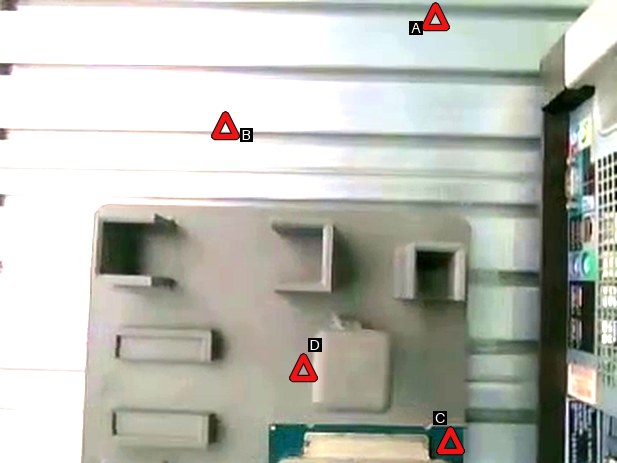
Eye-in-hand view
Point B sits 403 millimeters from the camera.
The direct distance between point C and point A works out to 306 millimeters.
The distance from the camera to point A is 404 millimeters.
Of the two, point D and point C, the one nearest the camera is point C.
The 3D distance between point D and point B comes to 150 millimeters.
